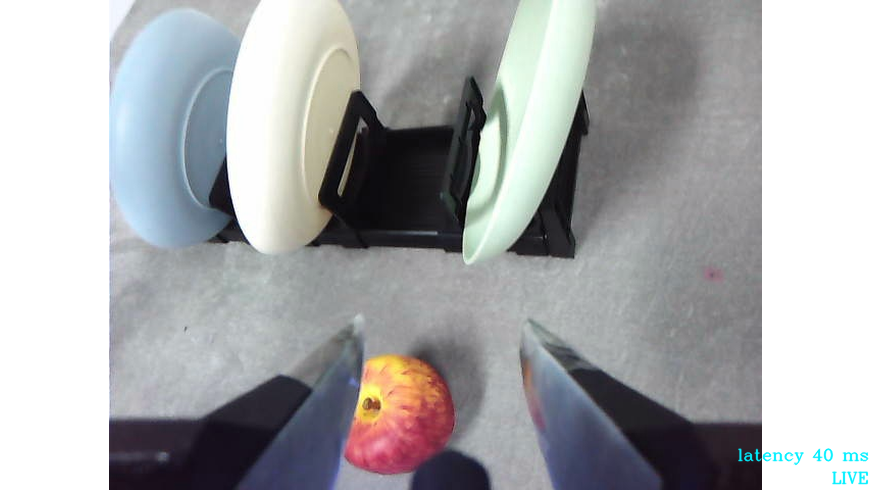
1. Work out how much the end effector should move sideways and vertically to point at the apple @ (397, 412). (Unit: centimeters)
Slide 2.6 centimeters left and 11.6 centimeters down.
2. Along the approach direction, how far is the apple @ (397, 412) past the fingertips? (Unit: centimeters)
I'd say 9.8 centimeters.
